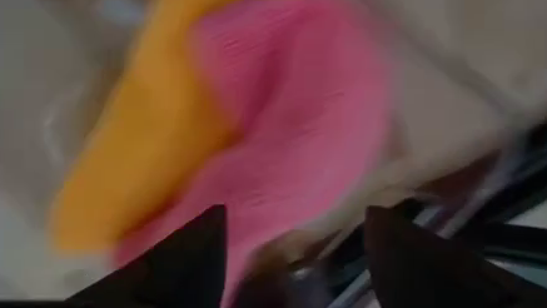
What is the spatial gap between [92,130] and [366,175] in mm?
178

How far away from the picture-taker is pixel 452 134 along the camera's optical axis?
0.951ft

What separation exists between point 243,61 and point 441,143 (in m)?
0.18

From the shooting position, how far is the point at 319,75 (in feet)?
0.58

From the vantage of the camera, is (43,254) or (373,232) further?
(43,254)

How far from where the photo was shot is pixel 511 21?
252 mm

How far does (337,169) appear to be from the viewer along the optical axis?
194mm

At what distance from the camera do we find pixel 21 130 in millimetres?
192

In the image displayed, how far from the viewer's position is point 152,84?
16.7 cm

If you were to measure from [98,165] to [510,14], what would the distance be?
25.0cm

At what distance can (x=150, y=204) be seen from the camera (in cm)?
18.9

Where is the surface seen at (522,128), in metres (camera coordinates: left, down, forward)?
(-0.192, -0.020, 0.314)

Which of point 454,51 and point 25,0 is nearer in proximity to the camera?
point 25,0

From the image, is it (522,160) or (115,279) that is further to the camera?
(522,160)

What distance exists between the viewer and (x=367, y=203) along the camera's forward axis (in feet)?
0.98

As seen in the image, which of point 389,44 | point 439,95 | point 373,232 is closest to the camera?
point 373,232

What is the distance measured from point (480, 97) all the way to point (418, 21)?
0.09 meters

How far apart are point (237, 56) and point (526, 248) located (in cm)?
22.5

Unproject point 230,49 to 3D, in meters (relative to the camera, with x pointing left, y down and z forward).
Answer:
(0.017, -0.043, 0.166)

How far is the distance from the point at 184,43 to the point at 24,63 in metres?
0.08

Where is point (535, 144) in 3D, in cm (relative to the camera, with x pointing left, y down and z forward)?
(-20.3, -0.7, 31.5)

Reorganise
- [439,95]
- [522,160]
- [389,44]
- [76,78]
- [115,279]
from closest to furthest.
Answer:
[115,279] → [76,78] → [389,44] → [439,95] → [522,160]

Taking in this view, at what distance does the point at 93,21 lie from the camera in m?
0.18
